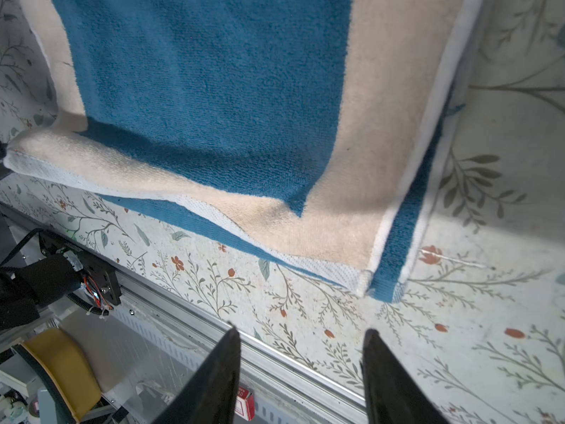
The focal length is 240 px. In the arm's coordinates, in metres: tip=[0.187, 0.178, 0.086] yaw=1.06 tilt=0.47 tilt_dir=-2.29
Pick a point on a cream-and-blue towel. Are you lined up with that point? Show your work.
Cream-and-blue towel: at (249, 118)
Where the gripper would land: (346, 255)
Gap right in the image ≈ -0.063 m
Gap up in the image ≈ 0.075 m
Image right, in the arm's axes = (cos(yaw), sin(yaw)) = (cos(1.06), sin(1.06)) = (0.489, 0.872)
Image up, in the arm's axes = (-sin(yaw), cos(yaw)) = (-0.872, 0.489)
Move = gap right · image right + gap up · image up = -0.063 · (0.489, 0.872) + 0.075 · (-0.872, 0.489) = (-0.096, -0.018) m
Goal = tip + move = (0.187, 0.178) + (-0.096, -0.018) = (0.091, 0.160) m
Length of the move = √((-0.096)² + (-0.018)²) = 0.098 m
Lined up (within 0.02 m)? 0.098 ≥ 0.02, so no
